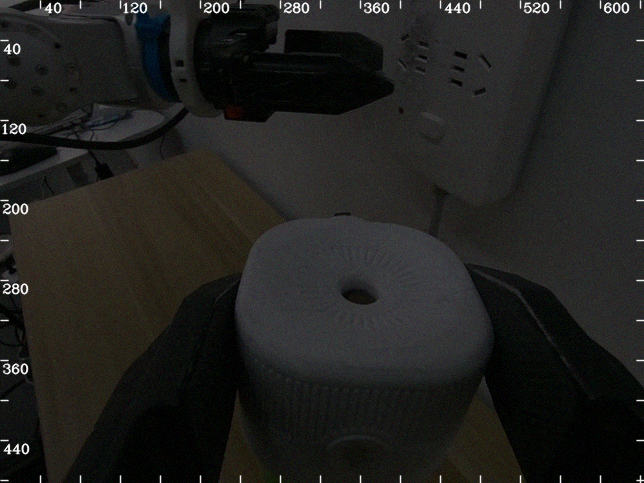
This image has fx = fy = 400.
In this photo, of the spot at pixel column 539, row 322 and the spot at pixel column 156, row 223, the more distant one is the spot at pixel column 156, row 223.
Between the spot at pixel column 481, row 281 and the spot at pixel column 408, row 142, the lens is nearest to the spot at pixel column 481, row 281.
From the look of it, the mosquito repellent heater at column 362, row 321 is 3.1in from the camera.
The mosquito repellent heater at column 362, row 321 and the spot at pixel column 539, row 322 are 1.3in apart.
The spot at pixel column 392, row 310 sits 3.2in from the camera.
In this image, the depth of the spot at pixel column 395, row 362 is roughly 2.7in.
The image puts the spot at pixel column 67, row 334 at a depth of 14.5in.
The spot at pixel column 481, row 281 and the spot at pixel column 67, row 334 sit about 15.8in from each other.
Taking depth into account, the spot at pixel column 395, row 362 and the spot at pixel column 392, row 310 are 0.6in apart.
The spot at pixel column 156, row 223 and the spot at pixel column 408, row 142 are 14.4in apart.
